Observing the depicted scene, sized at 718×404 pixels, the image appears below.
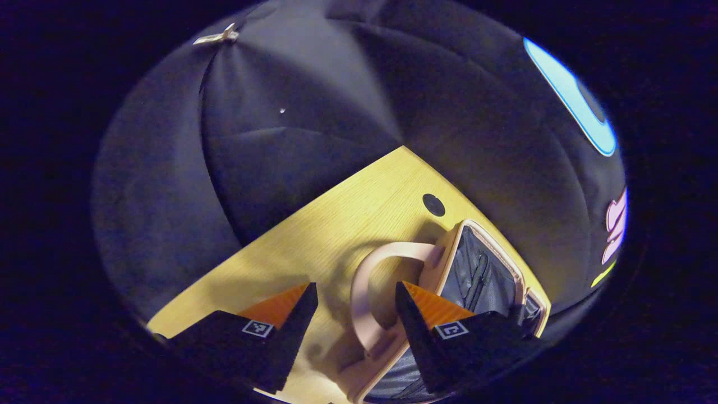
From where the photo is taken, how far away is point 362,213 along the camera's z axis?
0.806ft

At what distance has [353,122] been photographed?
0.369 metres

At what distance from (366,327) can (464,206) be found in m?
0.344

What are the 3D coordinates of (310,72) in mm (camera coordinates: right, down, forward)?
(-100, -317, 269)

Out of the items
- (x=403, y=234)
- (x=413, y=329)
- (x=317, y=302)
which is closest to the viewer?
(x=413, y=329)

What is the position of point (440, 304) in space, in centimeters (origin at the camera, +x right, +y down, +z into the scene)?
(5.5, 7.6, 9.4)

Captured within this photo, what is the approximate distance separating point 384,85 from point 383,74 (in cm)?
2.8

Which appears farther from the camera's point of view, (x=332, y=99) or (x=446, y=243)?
(x=332, y=99)

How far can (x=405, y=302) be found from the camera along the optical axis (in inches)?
4.33

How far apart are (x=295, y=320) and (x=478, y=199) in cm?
41.9

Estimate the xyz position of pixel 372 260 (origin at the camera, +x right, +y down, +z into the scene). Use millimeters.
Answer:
(13, 60, 163)

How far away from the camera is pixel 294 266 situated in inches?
6.80

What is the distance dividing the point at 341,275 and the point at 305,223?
82mm

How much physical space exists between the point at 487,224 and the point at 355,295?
14.66 inches

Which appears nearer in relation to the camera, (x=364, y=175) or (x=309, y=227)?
(x=309, y=227)

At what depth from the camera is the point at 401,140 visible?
1.307 ft

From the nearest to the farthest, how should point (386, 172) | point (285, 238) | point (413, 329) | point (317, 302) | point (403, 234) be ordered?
point (413, 329), point (317, 302), point (285, 238), point (403, 234), point (386, 172)

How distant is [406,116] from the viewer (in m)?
0.324

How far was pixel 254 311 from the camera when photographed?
0.079 m

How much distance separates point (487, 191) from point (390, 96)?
1.002 ft

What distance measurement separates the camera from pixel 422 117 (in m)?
0.300

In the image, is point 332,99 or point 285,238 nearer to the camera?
point 285,238

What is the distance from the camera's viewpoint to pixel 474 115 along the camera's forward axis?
0.219 meters
